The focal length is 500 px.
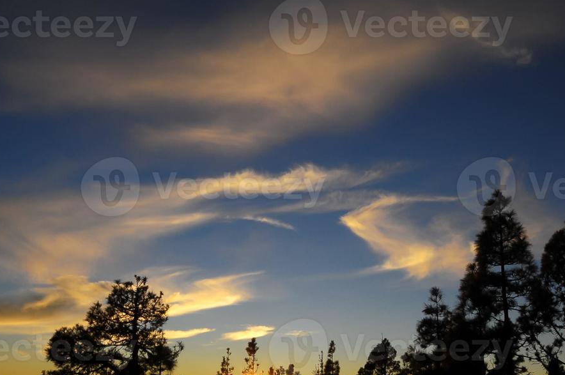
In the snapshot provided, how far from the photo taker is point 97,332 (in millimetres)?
35120

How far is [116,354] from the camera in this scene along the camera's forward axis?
35398 mm

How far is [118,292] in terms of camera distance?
36088 mm

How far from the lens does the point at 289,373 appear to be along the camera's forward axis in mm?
80404

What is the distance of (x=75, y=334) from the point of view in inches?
1376

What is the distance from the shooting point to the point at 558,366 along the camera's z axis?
1222 inches

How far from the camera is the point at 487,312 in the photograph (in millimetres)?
29606

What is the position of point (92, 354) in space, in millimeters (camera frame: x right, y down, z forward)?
(-12841, 11376, 34847)

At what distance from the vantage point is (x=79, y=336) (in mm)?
34881

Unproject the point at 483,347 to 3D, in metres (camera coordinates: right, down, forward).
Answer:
(11.62, 9.27, 28.84)

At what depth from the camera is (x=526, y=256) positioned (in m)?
29.5
